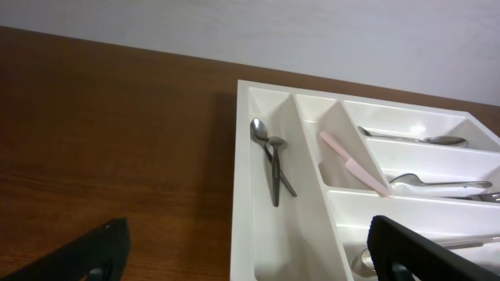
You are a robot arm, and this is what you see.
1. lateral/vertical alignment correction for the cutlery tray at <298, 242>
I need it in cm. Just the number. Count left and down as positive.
[-5.1, 14.2]
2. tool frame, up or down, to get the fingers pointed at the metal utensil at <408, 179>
down
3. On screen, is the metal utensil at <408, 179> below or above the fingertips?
above
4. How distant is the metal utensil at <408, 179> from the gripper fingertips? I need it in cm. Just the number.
33.3
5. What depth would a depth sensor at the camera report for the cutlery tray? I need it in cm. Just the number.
26.8
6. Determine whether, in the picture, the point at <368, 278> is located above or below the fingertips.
below
